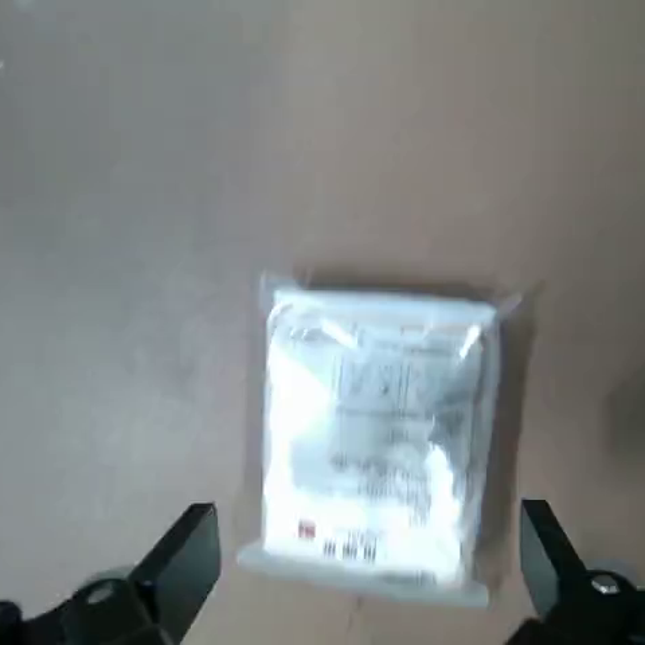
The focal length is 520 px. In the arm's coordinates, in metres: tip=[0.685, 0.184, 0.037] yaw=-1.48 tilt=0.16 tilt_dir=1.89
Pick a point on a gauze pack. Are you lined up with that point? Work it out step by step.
Gauze pack: pixel (374, 430)
Going straight down, the gripper lands at: (384, 482)
Gap right in the image ≈ -0.003 m
Gap up in the image ≈ 0.017 m
Image right, in the arm's axes = (cos(yaw), sin(yaw)) = (cos(-1.48), sin(-1.48)) = (0.091, -0.996)
Image up, in the arm's axes = (-sin(yaw), cos(yaw)) = (0.996, 0.091)
Move = gap right × image right + gap up × image up = -0.003 × (0.091, -0.996) + 0.017 × (0.996, 0.091) = (0.017, 0.005) m
New position = tip + move = (0.685, 0.184) + (0.017, 0.005) = (0.702, 0.189) m
Length of the move = √(0.017² + 0.005²) = 0.018 m
Lined up (within 0.02 m)? 0.018 < 0.02, so yes
